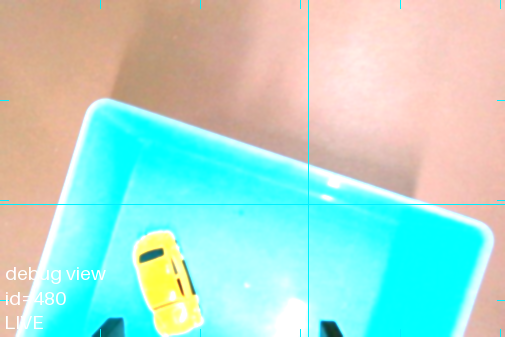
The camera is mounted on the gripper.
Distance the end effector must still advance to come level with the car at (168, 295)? About 15 cm
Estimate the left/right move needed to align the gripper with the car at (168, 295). Left: 6 cm
